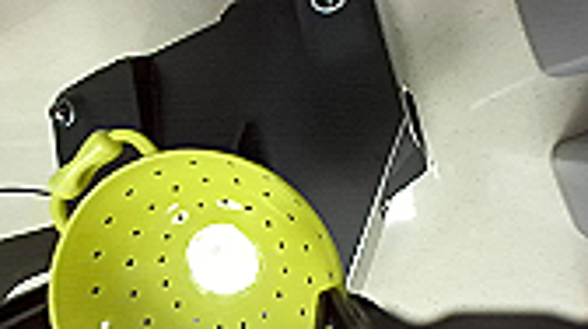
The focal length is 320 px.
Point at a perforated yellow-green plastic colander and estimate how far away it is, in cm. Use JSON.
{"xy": [169, 232], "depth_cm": 15.6}
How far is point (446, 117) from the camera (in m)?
0.659
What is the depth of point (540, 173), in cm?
62.1
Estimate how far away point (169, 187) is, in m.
0.146
